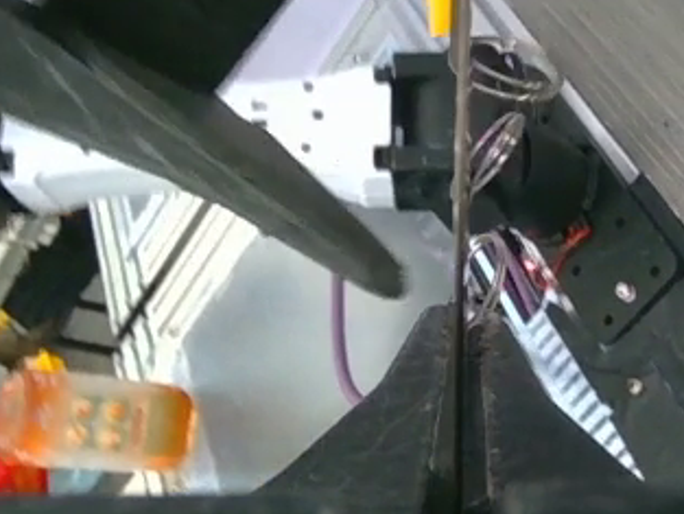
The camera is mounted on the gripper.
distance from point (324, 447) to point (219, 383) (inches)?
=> 31.3 inches
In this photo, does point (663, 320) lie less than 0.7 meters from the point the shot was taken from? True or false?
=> true
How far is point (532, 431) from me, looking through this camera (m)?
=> 0.094 meters
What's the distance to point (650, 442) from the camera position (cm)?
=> 49.0 centimeters
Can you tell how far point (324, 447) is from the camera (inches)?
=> 3.7 inches
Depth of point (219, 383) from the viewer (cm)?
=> 87.6 centimeters
